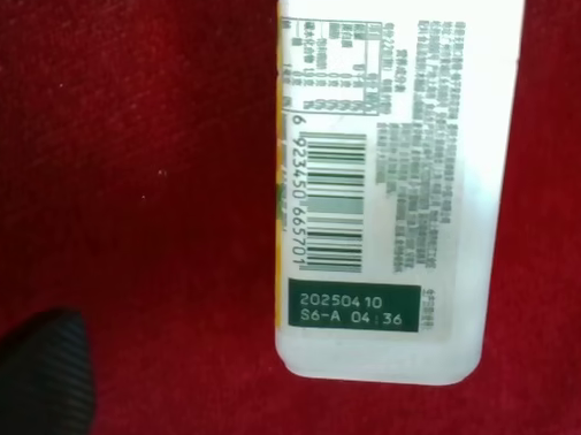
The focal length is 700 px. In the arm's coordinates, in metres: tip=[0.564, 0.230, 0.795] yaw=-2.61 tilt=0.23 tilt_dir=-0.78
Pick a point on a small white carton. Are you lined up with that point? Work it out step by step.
Small white carton: pixel (389, 183)
Where the gripper would land: (370, 323)
Gap right in the picture: about 0.005 m
Gap up in the picture: about 0.027 m
Picture right, in the arm's axes = (cos(yaw), sin(yaw)) = (cos(-2.61), sin(-2.61)) = (-0.862, -0.507)
Picture up, in the arm's axes = (-sin(yaw), cos(yaw)) = (0.507, -0.862)
Move = gap right * picture right + gap up * picture up = 0.005 * (-0.862, -0.507) + 0.027 * (0.507, -0.862) = (0.009, -0.026) m
Target = tip + move = (0.564, 0.230) + (0.009, -0.026) = (0.573, 0.204) m
Length of the move = sqrt(0.009^2 + (-0.026)^2) = 0.028 m
Lined up (within 0.02 m)? 0.028 >= 0.02, so no
